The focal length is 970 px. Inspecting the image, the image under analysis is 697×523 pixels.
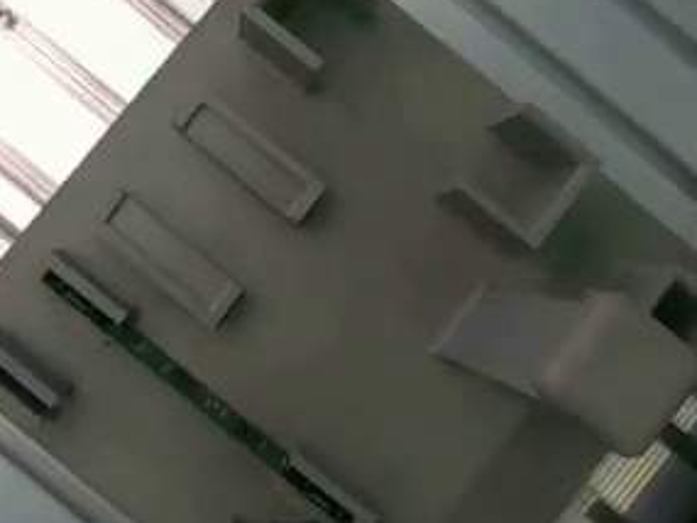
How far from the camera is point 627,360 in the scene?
22.6 centimetres

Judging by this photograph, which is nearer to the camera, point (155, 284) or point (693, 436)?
point (155, 284)

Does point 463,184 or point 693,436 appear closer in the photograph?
point 463,184

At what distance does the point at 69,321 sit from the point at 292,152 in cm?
10.1

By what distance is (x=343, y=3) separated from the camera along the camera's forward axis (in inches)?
13.76

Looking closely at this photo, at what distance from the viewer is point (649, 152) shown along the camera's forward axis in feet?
1.237

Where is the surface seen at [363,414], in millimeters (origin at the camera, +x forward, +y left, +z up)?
(358, -5, -55)

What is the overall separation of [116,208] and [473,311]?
0.132 metres

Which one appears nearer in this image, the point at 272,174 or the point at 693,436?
the point at 272,174

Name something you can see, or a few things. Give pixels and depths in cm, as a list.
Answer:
- grey tray (414, 304): 35.9 cm

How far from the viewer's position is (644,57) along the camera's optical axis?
0.376m

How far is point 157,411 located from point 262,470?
1.70 inches

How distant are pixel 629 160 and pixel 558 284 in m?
0.056

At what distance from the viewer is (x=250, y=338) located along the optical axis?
0.352 metres

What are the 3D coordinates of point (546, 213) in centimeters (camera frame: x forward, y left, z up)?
(32.6, -6.5, 1.6)

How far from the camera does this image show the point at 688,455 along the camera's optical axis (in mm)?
381

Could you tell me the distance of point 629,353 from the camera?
22.6cm

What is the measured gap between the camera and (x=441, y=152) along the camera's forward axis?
359 millimetres
